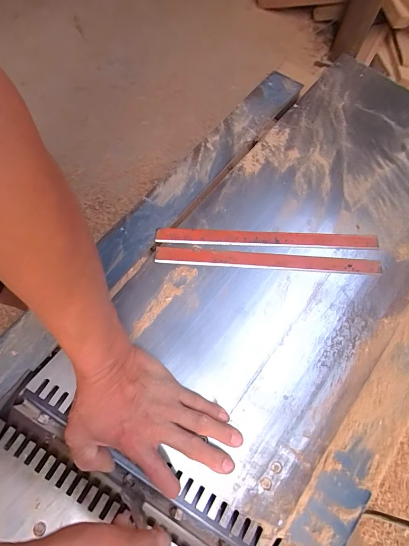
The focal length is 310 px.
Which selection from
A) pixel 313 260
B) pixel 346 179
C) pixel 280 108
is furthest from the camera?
pixel 280 108

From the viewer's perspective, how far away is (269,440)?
34.1 centimetres

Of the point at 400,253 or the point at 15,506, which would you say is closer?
the point at 15,506

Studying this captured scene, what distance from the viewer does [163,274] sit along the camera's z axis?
0.405 meters

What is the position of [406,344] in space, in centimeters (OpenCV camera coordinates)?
(25.5, 9.0, 38.8)

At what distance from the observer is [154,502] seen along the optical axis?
325 millimetres

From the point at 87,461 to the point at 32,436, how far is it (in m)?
0.077

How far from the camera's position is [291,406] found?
13.95 inches

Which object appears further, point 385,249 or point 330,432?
point 385,249

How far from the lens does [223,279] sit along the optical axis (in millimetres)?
403

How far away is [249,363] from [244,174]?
0.276m

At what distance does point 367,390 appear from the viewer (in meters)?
0.365

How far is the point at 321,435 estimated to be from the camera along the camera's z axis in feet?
1.127

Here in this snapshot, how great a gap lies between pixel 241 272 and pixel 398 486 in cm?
91.2

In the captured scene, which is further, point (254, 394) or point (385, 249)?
point (385, 249)

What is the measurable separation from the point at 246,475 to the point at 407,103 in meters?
0.603

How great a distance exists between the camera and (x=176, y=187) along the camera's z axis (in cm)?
45.7

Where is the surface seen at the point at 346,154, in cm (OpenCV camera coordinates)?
(22.0, -18.3, 48.4)

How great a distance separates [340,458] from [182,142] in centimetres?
151.2

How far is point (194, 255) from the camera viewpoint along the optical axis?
0.414 meters

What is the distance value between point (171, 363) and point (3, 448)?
0.656 ft

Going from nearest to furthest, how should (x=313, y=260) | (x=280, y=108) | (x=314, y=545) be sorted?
1. (x=314, y=545)
2. (x=313, y=260)
3. (x=280, y=108)

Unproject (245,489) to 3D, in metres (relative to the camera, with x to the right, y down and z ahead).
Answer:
(0.044, 0.230, 0.322)
